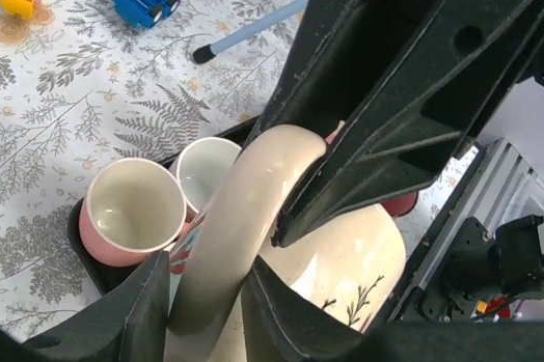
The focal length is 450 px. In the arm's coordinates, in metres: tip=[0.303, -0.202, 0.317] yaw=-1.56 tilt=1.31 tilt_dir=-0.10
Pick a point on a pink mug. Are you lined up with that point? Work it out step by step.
Pink mug: at (133, 210)
Going straight down, the gripper lands at: (207, 254)
Offset right in the image ≈ 0.029 m (measured parallel to the ground, though from here the point appears left of the landing spot)
Offset up in the image ≈ 0.124 m
Image right, in the arm's axes = (cos(yaw), sin(yaw)) = (cos(-1.56), sin(-1.56)) = (0.011, -1.000)
Image up, in the arm's axes = (-sin(yaw), cos(yaw)) = (1.000, 0.011)
Move = offset right × image right + offset up × image up = 0.029 × (0.011, -1.000) + 0.124 × (1.000, 0.011) = (0.124, -0.028) m
New position = tip + move = (0.303, -0.202) + (0.124, -0.028) = (0.427, -0.230) m
Length of the move = √(0.124² + (-0.028)²) = 0.127 m
Lined up (within 0.02 m)? 0.127 ≥ 0.02, so no
